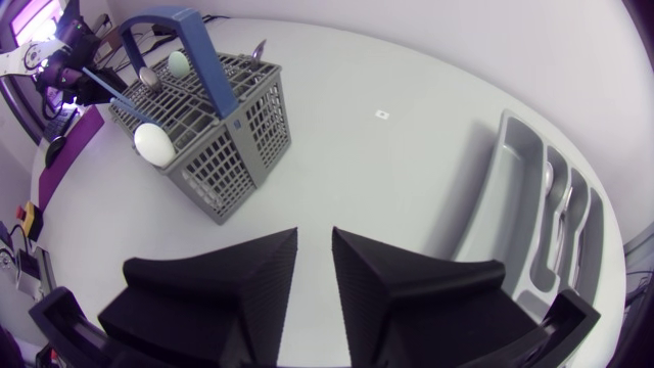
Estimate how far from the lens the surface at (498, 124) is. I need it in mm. Estimated at 317 millimetres.
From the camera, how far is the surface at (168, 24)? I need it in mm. About 109 millimetres.
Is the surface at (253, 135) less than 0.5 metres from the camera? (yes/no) Yes.
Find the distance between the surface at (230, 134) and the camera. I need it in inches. 7.2 inches.
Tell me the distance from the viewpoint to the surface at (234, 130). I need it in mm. Depth: 185 millimetres.
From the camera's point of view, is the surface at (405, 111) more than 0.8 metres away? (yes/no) No.
